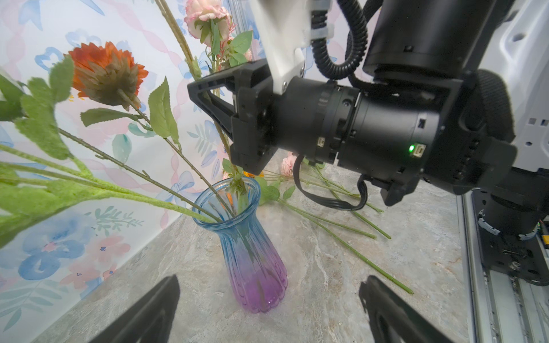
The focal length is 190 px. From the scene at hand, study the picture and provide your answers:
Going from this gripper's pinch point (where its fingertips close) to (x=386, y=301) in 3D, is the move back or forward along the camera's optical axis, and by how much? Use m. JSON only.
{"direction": "back", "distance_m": 0.019}

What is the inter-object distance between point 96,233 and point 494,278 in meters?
0.85

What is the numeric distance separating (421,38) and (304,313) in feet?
1.23

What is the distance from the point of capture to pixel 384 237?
41.0 centimetres

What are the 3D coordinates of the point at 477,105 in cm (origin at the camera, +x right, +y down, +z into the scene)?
(13.8, -4.4, 12.8)

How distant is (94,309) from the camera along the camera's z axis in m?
0.44

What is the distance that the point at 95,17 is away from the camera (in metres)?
0.46

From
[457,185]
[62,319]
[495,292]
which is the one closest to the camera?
[457,185]

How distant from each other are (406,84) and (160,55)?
687 mm

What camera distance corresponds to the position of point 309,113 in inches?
5.32

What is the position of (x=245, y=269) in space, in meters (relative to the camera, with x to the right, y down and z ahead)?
(-0.037, 0.136, 0.297)

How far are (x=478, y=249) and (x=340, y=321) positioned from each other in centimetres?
28.2

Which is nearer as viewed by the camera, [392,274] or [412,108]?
[412,108]

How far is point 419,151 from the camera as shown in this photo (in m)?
0.12

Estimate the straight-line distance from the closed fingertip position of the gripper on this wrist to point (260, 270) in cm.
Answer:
23.1

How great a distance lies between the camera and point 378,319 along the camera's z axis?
82 mm

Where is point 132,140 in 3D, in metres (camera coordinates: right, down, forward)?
(-0.395, -0.096, 0.553)

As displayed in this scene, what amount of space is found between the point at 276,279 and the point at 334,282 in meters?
0.12

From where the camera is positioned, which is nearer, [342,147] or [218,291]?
[342,147]

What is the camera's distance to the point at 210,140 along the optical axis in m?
0.75

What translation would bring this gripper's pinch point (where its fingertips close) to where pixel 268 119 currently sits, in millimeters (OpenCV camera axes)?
(0, -91, 51)

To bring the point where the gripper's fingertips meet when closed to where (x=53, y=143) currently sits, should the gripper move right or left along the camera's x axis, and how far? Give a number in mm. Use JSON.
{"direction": "left", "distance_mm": 148}

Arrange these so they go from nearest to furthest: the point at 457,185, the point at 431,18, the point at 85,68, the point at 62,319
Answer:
1. the point at 431,18
2. the point at 457,185
3. the point at 85,68
4. the point at 62,319

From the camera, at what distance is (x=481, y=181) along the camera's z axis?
0.14m

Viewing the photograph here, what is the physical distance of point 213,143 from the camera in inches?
30.21

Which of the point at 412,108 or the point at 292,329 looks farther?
the point at 292,329

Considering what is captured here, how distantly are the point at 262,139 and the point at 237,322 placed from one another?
0.34 metres
